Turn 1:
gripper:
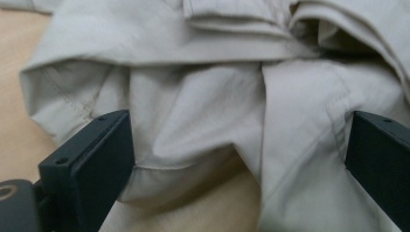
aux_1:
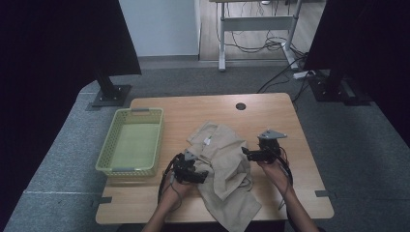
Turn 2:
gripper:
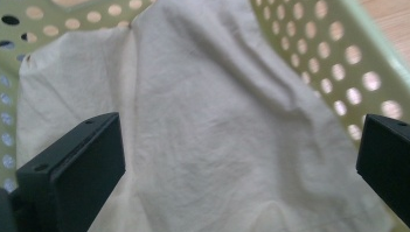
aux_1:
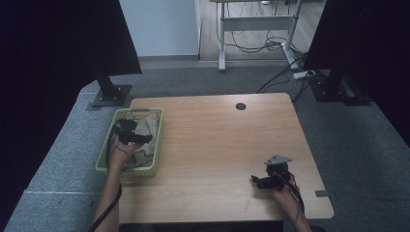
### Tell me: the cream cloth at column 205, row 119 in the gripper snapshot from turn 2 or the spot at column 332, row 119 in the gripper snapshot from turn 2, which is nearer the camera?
Looking at the cream cloth at column 205, row 119 in the gripper snapshot from turn 2 and the spot at column 332, row 119 in the gripper snapshot from turn 2, the camera sits closer to the spot at column 332, row 119 in the gripper snapshot from turn 2.

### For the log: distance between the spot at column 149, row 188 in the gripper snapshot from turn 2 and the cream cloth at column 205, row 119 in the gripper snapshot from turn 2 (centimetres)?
Going straight from the spot at column 149, row 188 in the gripper snapshot from turn 2 to the cream cloth at column 205, row 119 in the gripper snapshot from turn 2 covers 5.2 centimeters.

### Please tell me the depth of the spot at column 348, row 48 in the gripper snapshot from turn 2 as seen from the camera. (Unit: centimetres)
The spot at column 348, row 48 in the gripper snapshot from turn 2 appears at a camera distance of 11.6 centimeters.

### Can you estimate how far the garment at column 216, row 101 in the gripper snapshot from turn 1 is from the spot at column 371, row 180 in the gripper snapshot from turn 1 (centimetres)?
The garment at column 216, row 101 in the gripper snapshot from turn 1 lies at a distance from the spot at column 371, row 180 in the gripper snapshot from turn 1 of about 5.8 centimeters.

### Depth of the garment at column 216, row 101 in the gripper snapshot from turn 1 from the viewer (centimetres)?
The garment at column 216, row 101 in the gripper snapshot from turn 1 lies at roughly 9.8 centimeters from the camera.

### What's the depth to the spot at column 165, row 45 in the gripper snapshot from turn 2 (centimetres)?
Measured from the camera, the spot at column 165, row 45 in the gripper snapshot from turn 2 is 16.1 centimeters away.

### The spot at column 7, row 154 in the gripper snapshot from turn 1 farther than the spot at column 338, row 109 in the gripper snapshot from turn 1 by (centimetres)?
Relative to the spot at column 338, row 109 in the gripper snapshot from turn 1, the spot at column 7, row 154 in the gripper snapshot from turn 1 is further back by 2.4 centimeters.

